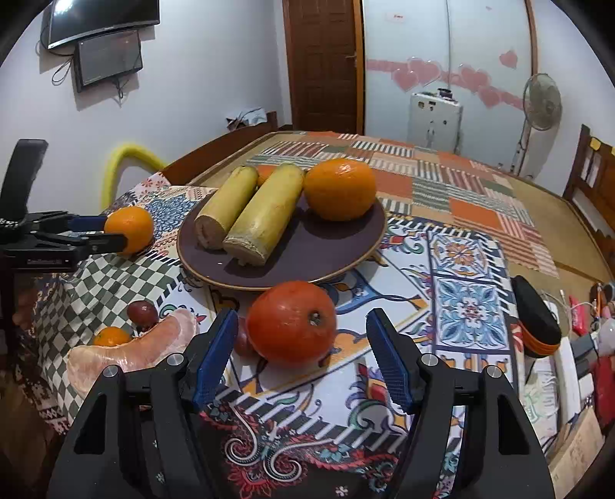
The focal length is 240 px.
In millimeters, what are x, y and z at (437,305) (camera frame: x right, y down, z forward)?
(102, 38, 154)

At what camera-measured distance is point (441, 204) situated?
59.7 centimetres

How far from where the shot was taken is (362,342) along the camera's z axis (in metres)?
0.14

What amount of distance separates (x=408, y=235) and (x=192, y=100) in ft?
5.68

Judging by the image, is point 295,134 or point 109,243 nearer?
point 109,243

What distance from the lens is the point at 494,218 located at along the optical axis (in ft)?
1.78

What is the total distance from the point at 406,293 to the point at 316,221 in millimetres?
106

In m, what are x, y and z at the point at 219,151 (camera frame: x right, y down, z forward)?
(-0.345, -0.443, 0.912)

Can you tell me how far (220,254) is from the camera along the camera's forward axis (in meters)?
0.20

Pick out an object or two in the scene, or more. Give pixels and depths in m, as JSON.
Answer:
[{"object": "red fruit", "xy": [291, 323], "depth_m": 0.105}, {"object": "plate", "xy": [308, 253], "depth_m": 0.191}]

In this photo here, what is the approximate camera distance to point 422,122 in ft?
4.16

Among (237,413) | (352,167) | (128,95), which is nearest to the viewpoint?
(237,413)

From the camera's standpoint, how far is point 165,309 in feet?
0.54

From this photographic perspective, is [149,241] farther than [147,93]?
No

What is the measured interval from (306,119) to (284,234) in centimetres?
275.7

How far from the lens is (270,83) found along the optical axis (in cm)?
205.9

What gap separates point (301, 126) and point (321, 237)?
2.81 metres

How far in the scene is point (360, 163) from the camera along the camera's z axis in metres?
0.19
